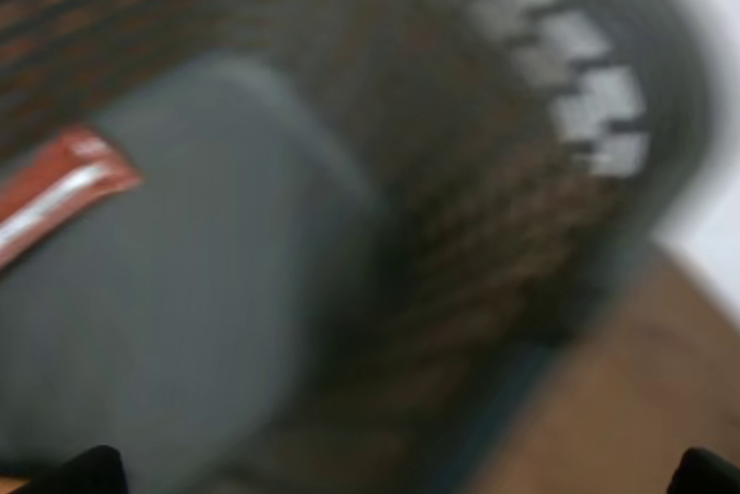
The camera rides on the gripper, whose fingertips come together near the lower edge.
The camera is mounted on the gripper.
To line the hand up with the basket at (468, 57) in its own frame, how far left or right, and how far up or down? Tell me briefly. You'd move 4.1 cm to the right and 2.6 cm up.
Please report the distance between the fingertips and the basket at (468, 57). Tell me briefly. 29.5 cm away.
